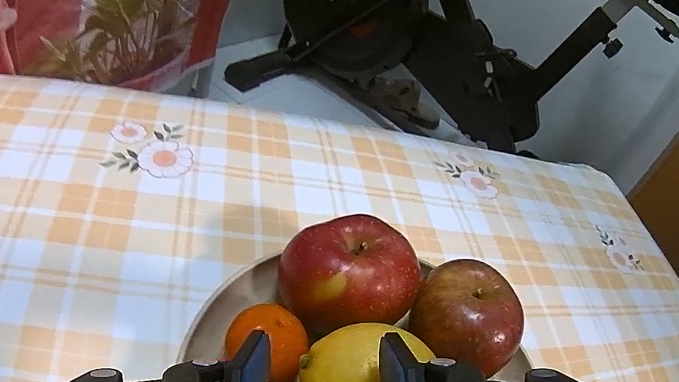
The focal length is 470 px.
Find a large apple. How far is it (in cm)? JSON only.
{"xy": [347, 270], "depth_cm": 20.9}
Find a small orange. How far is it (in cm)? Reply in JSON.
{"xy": [288, 337], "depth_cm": 20.2}
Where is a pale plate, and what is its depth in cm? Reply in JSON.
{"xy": [254, 284], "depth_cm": 23.2}
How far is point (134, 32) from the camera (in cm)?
68.6
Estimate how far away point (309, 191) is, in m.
0.327
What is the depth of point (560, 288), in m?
0.341
